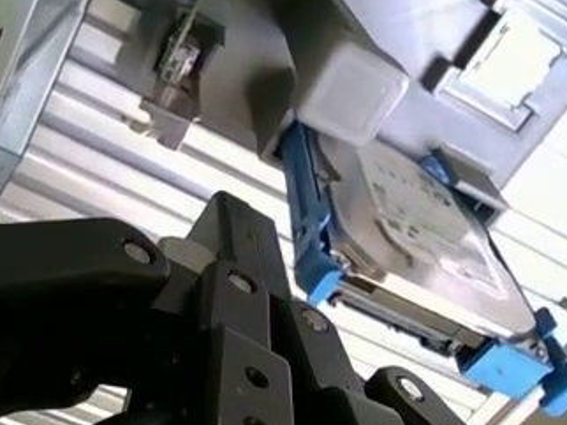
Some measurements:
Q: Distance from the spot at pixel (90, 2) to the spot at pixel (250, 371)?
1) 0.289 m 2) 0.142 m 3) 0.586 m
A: 1
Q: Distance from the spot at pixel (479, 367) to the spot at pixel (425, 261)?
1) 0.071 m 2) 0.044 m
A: 2
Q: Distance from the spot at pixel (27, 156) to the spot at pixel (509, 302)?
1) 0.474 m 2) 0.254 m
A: 2
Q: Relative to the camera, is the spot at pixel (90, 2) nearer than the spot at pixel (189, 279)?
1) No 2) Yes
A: 1
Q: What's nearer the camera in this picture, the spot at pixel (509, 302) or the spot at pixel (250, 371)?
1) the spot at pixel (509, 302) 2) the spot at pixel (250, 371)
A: 2
